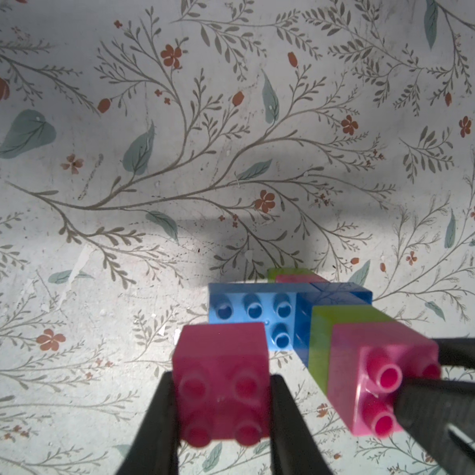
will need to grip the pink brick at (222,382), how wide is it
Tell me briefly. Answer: The pink brick at (222,382) is roughly 0.029m across.
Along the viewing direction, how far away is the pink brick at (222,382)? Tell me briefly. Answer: From where the picture was taken, the pink brick at (222,382) is about 0.083m away.
